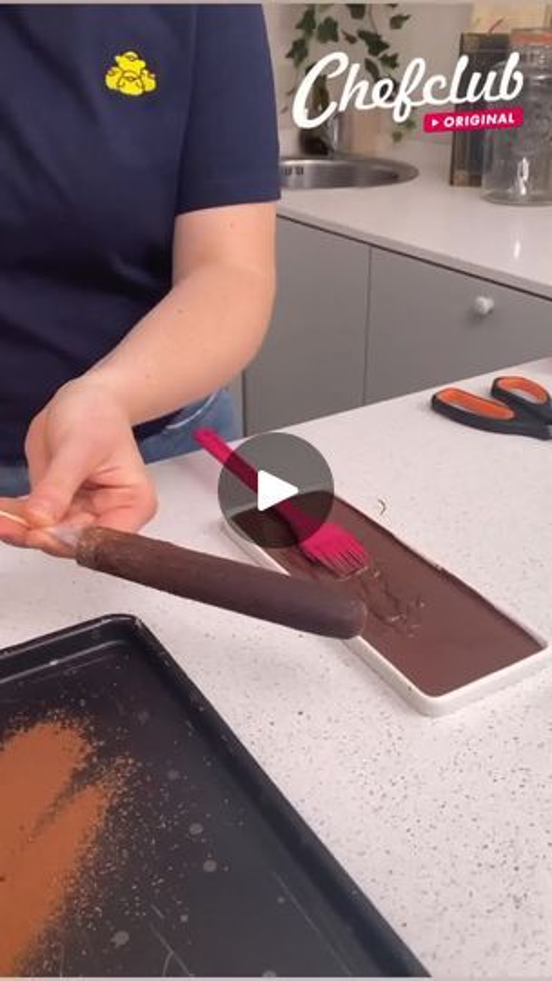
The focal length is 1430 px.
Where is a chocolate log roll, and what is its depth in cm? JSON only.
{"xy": [224, 582], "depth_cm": 88.6}
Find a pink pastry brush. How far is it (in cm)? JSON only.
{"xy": [296, 518], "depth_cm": 113.2}
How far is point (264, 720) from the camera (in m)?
0.956
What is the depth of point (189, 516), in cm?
116.0
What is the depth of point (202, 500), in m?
1.182
